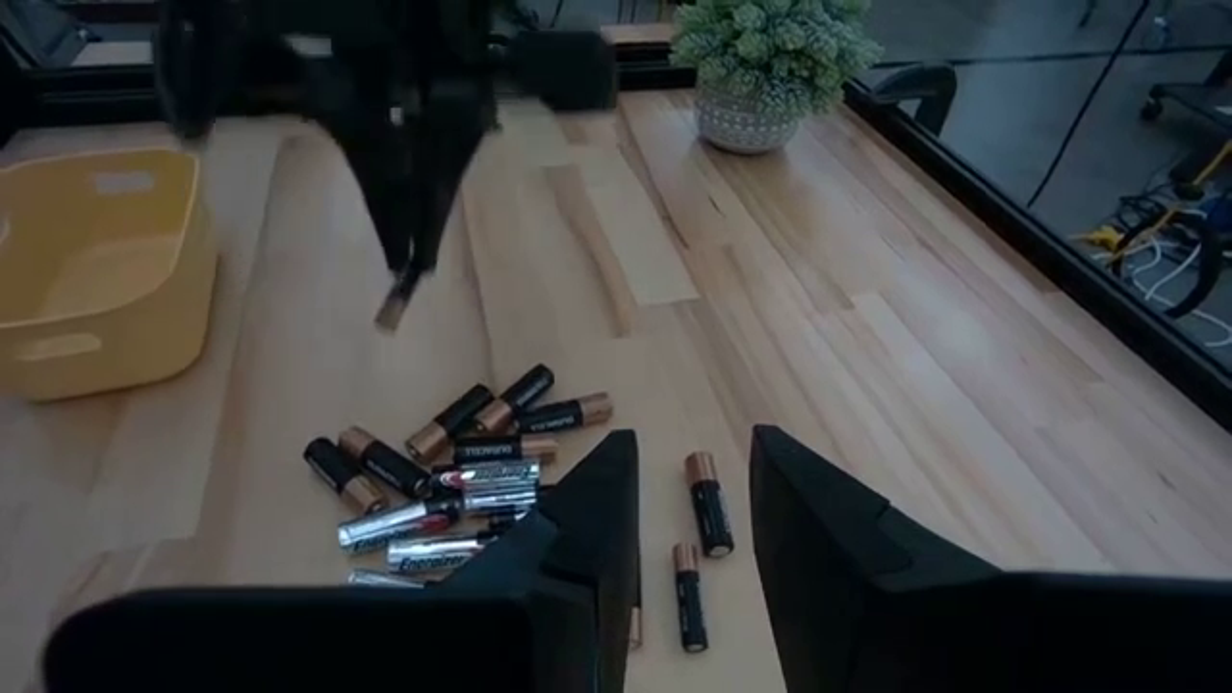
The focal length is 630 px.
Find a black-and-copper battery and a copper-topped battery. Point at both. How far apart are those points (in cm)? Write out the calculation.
Black-and-copper battery: at (514, 401), depth ≈ 31.8 cm
Copper-topped battery: at (426, 443), depth ≈ 29.9 cm
Offset in the image plane ≈ 4.3 cm
Depth offset = 31.8 - 29.9 = 1.9 cm
Distance = sqrt(offset in the image plane^2 + depth offset^2) = sqrt(4.3^2 + 1.9^2) = 4.7 cm
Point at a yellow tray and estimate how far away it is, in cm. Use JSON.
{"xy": [108, 243], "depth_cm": 39.0}
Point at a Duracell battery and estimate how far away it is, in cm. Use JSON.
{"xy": [335, 468], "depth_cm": 28.3}
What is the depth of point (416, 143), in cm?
27.6
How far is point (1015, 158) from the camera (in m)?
2.343
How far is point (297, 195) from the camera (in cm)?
45.3
